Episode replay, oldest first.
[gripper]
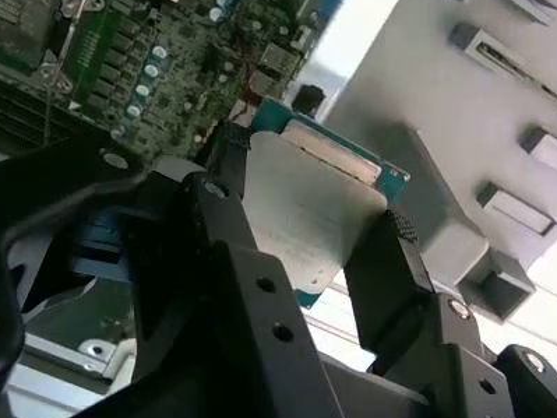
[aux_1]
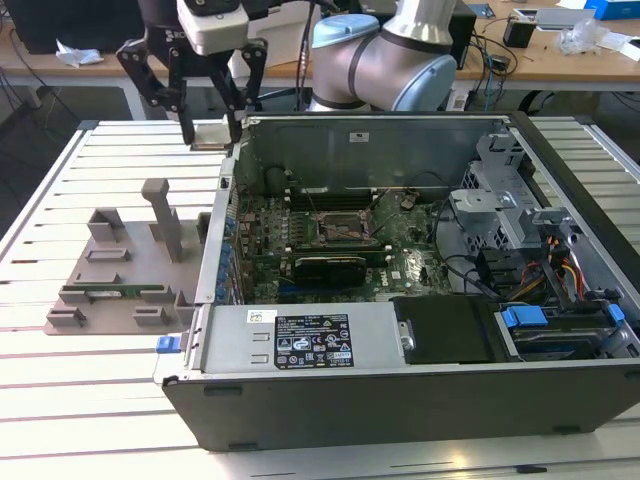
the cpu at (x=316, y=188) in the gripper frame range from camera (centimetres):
14.8
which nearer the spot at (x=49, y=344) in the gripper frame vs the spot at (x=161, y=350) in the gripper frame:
spot at (x=161, y=350) in the gripper frame
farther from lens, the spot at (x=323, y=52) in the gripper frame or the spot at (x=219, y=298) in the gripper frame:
spot at (x=323, y=52) in the gripper frame
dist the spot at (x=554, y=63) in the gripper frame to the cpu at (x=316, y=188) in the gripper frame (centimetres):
27.8
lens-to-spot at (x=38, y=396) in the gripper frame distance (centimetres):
26.6
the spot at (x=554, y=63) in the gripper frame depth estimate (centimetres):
35.4
